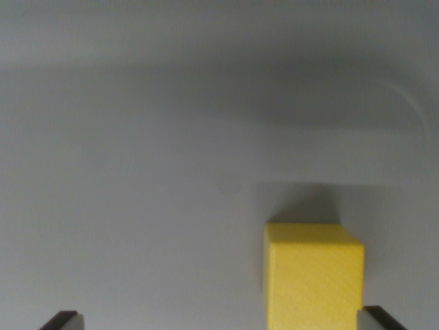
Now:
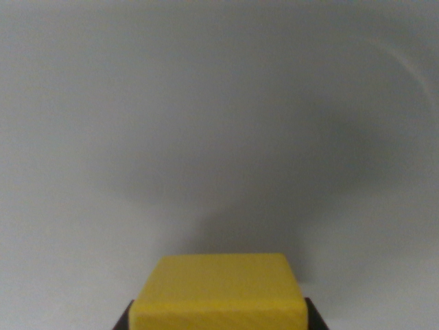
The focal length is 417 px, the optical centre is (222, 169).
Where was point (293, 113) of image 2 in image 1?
[330, 133]
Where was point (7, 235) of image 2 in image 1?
[140, 216]
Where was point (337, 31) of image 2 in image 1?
[358, 80]
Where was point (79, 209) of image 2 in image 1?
[189, 198]
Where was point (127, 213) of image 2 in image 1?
[220, 201]
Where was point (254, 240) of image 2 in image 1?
[304, 218]
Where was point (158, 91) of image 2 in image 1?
[240, 120]
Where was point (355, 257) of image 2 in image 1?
[372, 227]
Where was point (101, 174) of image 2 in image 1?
[203, 175]
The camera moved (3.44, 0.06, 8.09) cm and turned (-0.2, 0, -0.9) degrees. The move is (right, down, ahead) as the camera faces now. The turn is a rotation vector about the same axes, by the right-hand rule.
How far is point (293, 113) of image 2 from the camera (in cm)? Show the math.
Same point in image 1: (330, 133)
Lens distortion: small
Without the rotation = (330, 133) rotated by (0.2, 0, 0.9) degrees = (331, 133)
Shift in x = 331 - 293 = 38 px
Pixels from centre = 331 - 222 = 109 px
Depth = (focal length * move right - pixels from centre * move ahead) / shift = (417 * 3.44 - 109 * 8.09) / 38 = (1434.48 - 881.81) / 38 = 552.67 / 38 = 14.5 cm
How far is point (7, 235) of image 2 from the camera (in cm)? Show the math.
Same point in image 1: (140, 216)
Lens distortion: small
Without the rotation = (140, 216) rotated by (0.2, 0, 0.9) degrees = (139, 213)
Shift in x = 139 - 7 = 132 px
Pixels from centre = 139 - 222 = -83 px
Depth = (focal length * move right - pixels from centre * move ahead) / shift = (417 * 3.44 - (-83) * 8.09) / 132 = (1434.48 - (-671.47)) / 132 = 2105.95 / 132 = 16.0 cm
